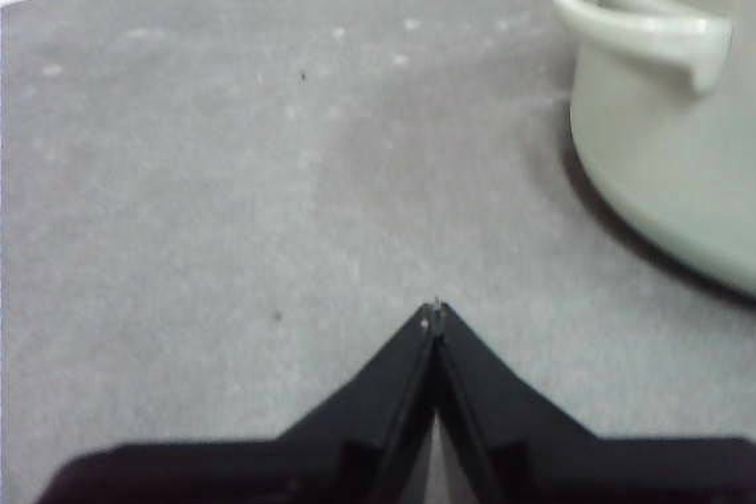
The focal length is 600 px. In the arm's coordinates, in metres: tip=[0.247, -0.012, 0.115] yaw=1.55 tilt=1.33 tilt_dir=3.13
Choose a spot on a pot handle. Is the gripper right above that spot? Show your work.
Pot handle: at (653, 28)
Where the gripper would land: below the image
Offset right in the image: about 0.071 m
Offset up in the image: about 0.108 m
Image right, in the arm's axes = (cos(yaw), sin(yaw)) = (cos(1.55), sin(1.55)) = (0.021, 1.000)
Image up, in the arm's axes = (-sin(yaw), cos(yaw)) = (-1.000, 0.021)
Move = offset right * image right + offset up * image up = 0.071 * (0.021, 1.000) + 0.108 * (-1.000, 0.021) = (-0.107, 0.073) m
New position = tip + move = (0.247, -0.012) + (-0.107, 0.073) = (0.140, 0.061) m
Length of the move = sqrt((-0.107)^2 + 0.073^2) = 0.130 m
Lined up (within 0.02 m)? 0.130 >= 0.02, so no
